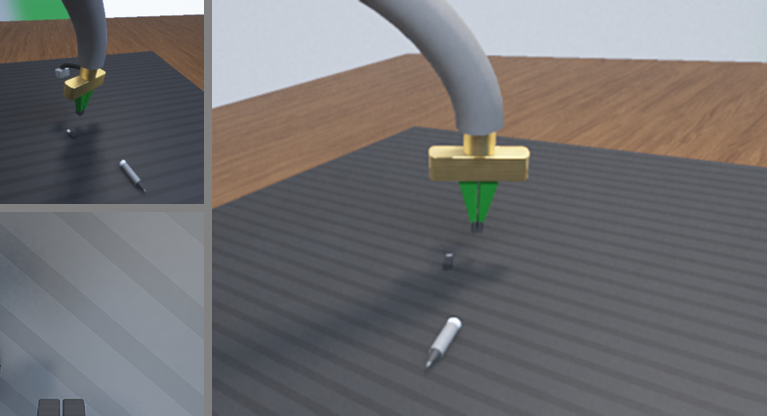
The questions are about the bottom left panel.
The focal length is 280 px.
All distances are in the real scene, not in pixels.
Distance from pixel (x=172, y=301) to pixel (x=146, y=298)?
It comes to 1.3cm.

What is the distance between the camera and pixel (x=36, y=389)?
Depth: 16.3cm.

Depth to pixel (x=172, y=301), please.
About 15.1cm from the camera.

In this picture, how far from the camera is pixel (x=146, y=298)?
Close to 15.1cm.

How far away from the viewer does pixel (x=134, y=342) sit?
Around 15.7cm.

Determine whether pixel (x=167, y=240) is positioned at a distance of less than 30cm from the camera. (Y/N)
Y.

